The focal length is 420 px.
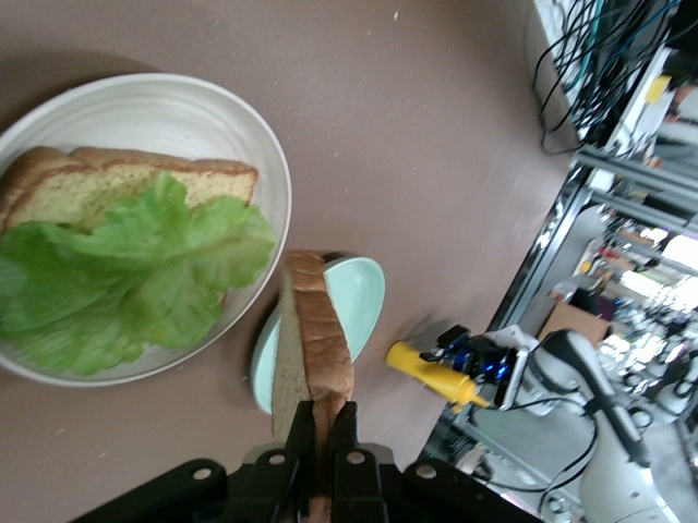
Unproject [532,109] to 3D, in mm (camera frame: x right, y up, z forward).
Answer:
(315, 274, 734)

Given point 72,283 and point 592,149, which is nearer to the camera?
point 72,283

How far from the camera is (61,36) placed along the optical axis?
0.643ft

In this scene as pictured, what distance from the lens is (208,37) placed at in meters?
0.25

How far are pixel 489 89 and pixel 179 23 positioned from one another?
0.45m

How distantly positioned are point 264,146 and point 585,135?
1108mm

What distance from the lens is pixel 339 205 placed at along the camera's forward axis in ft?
1.40

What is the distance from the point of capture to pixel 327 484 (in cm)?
13.2

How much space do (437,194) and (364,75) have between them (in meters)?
0.26

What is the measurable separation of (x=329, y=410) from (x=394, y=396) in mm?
776

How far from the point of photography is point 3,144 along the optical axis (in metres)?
0.18

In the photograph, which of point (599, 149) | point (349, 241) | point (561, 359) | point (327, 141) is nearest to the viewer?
point (327, 141)

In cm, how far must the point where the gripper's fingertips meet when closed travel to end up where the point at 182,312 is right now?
14.1

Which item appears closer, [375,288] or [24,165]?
[24,165]

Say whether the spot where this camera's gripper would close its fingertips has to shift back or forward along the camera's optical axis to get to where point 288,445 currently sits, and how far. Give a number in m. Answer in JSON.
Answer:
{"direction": "back", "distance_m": 0.036}

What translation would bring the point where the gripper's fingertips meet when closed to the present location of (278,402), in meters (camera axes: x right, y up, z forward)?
(-0.024, -0.001, 0.031)

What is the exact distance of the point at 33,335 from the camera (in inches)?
8.55

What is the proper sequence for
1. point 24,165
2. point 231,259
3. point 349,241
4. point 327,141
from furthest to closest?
point 349,241 > point 327,141 > point 231,259 > point 24,165

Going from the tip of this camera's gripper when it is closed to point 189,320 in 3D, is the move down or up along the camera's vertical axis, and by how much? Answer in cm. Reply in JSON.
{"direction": "up", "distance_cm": 2.8}

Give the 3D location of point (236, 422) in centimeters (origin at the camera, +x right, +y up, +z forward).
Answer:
(-12.8, -17.1, 46.1)

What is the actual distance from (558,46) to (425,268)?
0.42 metres

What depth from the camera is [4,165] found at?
18.7 cm

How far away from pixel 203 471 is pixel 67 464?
0.28m

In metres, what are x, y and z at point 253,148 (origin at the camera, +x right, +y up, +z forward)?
(-0.069, 0.082, 0.293)

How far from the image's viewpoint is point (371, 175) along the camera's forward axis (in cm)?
44.4

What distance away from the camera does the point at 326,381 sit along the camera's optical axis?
15.6 cm

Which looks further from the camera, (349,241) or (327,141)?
(349,241)
